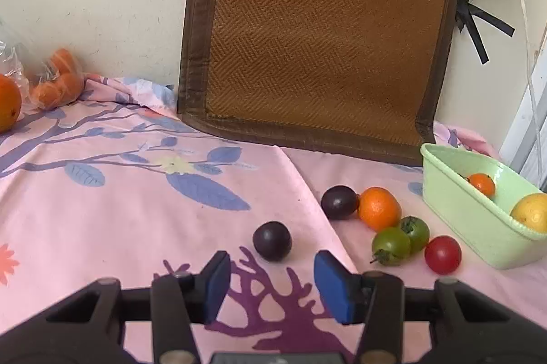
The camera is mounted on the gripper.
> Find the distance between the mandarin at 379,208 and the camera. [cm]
25.2
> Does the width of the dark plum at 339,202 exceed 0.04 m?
No.
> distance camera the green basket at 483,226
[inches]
10.1
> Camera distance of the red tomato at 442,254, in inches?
8.8
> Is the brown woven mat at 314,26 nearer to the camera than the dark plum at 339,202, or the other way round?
dark plum
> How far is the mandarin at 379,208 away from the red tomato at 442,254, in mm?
61
